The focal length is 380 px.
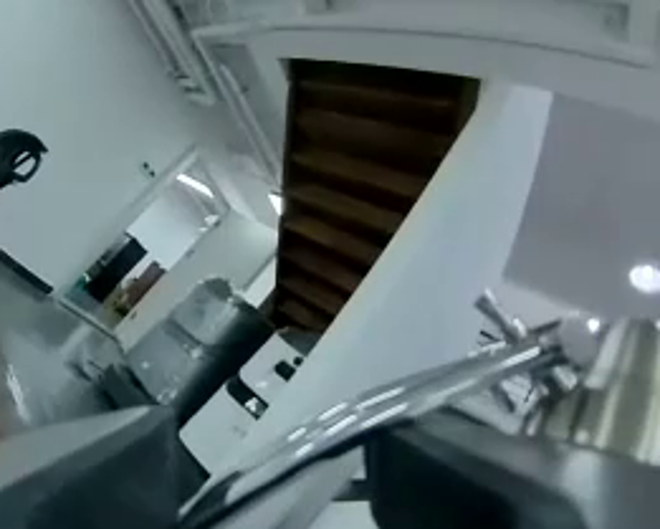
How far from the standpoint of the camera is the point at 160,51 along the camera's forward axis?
8.822 feet

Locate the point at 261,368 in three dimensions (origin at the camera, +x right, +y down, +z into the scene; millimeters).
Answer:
(-317, 502, 1789)

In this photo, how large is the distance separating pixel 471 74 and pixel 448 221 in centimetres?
80.0

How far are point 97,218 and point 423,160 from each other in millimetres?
2677

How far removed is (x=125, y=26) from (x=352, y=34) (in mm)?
1963

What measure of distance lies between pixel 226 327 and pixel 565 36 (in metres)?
2.179

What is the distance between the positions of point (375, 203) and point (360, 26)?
1118mm

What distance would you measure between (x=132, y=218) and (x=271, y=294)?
1478mm

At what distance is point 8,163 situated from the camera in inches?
36.25

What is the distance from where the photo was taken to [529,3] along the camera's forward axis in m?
1.367

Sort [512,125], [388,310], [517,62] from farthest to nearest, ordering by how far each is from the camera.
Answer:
[512,125] > [517,62] > [388,310]

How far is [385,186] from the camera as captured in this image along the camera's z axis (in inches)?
90.71

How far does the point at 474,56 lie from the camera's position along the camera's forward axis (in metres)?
1.520

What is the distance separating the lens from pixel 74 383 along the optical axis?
1.892m

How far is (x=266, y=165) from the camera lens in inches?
129.74

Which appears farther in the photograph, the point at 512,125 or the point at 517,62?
the point at 512,125

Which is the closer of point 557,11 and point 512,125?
point 557,11

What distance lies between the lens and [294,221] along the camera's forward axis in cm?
281.9

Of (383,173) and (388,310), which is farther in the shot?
(383,173)

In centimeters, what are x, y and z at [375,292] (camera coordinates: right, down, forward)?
(13.6, 8.3, 114.7)

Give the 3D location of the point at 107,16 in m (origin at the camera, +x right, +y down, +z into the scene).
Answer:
(-1.661, -1.903, 2.236)

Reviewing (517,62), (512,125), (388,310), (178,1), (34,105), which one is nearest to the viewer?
(388,310)

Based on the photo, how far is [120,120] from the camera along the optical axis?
2.715 m
